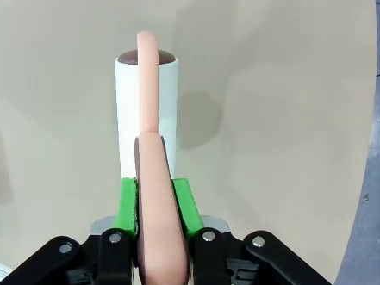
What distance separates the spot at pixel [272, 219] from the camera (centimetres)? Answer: Close to 31.1 centimetres.
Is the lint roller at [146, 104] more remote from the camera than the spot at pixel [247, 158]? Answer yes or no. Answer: no
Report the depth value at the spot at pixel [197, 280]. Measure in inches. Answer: I'd estimate 3.6 inches.
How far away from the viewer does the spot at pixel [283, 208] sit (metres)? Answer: Looks like 0.304 metres.
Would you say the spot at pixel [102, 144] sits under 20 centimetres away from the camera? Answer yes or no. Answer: no
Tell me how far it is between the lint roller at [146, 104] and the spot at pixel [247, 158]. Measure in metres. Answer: 0.150 metres or so.
